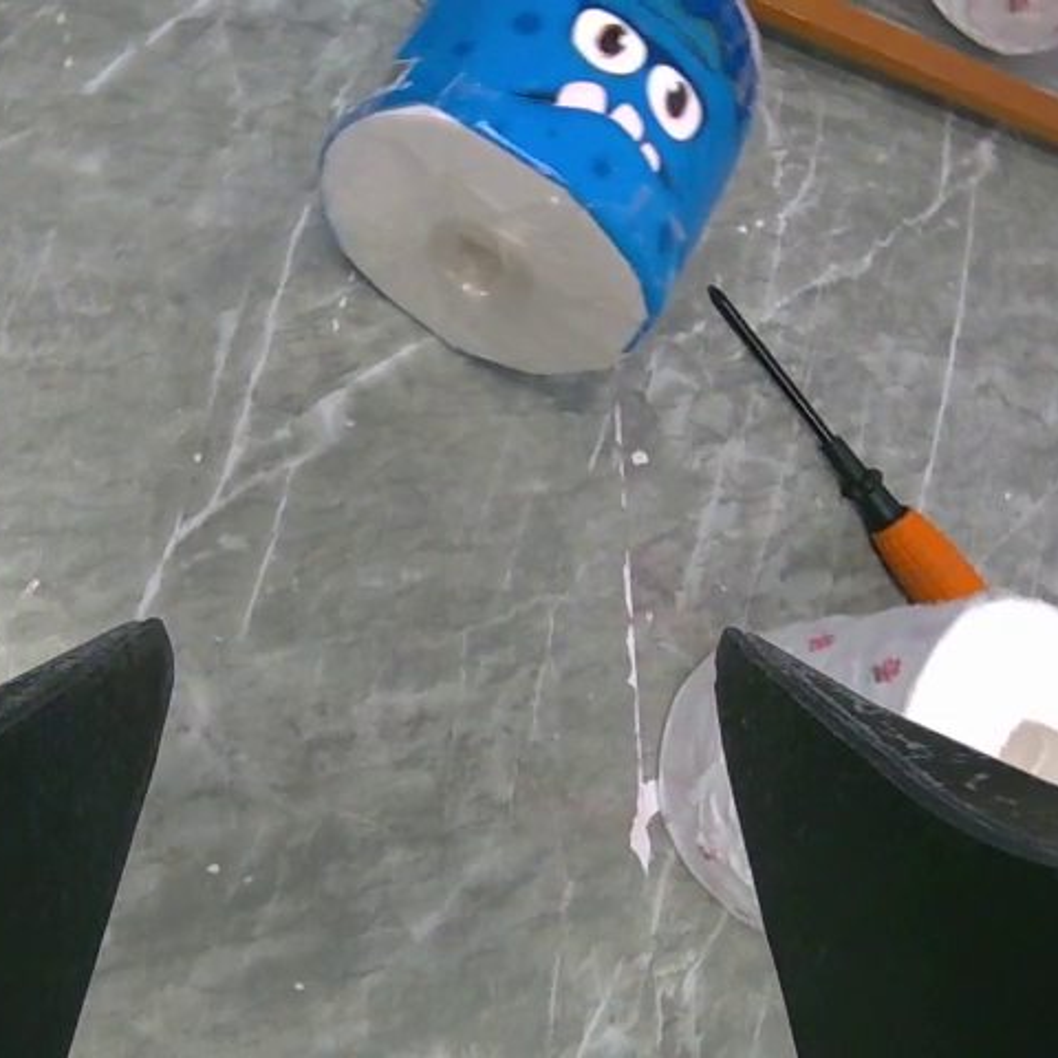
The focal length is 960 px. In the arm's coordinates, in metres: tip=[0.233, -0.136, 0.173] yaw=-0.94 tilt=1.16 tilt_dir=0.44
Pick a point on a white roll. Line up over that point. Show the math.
White roll: at (990, 666)
Where the gripper would land: (239, 701)
Error right in the picture ≈ 0.182 m
Error up in the picture ≈ 0.010 m
Picture right, in the arm's axes = (cos(yaw), sin(yaw)) = (cos(-0.94), sin(-0.94)) = (0.590, -0.808)
Picture up, in the arm's axes = (-sin(yaw), cos(yaw)) = (0.808, 0.590)
Move = error right · picture right + error up · picture up = 0.182 · (0.590, -0.808) + 0.010 · (0.808, 0.590) = (0.115, -0.141) m
Target = tip + move = (0.233, -0.136) + (0.115, -0.141) = (0.348, -0.277) m
Length of the move = √(0.115² + (-0.141)²) = 0.182 m
Lined up before the move (within 0.02 m)? 0.182 ≥ 0.02, so no
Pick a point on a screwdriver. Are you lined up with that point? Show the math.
Screwdriver: at (937, 578)
Where the gripper would land: (239, 701)
Error right in the picture ≈ 0.272 m
Error up in the picture ≈ 0.057 m
Picture right, in the arm's axes = (cos(yaw), sin(yaw)) = (cos(-0.94), sin(-0.94)) = (0.590, -0.808)
Picture up, in the arm's axes = (-sin(yaw), cos(yaw)) = (0.808, 0.590)
Move = error right · picture right + error up · picture up = 0.272 · (0.590, -0.808) + 0.057 · (0.808, 0.590) = (0.207, -0.186) m
Target = tip + move = (0.233, -0.136) + (0.207, -0.186) = (0.440, -0.322) m
Length of the move = √(0.207² + (-0.186)²) = 0.278 m
Lined up (within 0.02 m)? 0.278 ≥ 0.02, so no
